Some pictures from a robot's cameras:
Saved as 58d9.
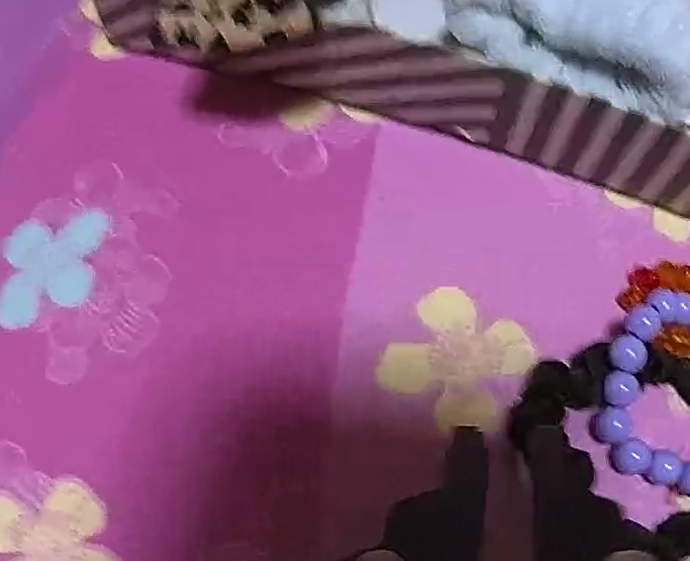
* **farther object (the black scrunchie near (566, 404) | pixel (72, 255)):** pixel (72, 255)
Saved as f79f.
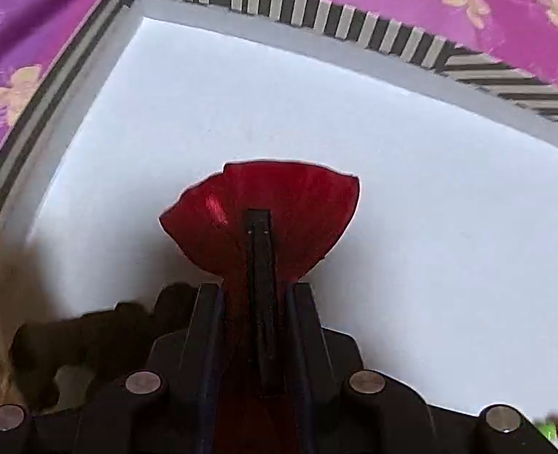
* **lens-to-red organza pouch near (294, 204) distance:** 14.0 cm
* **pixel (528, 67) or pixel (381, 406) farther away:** pixel (528, 67)
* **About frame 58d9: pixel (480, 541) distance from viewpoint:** 8.1 cm
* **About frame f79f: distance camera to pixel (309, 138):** 18.5 cm
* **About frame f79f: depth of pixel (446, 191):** 18.4 cm
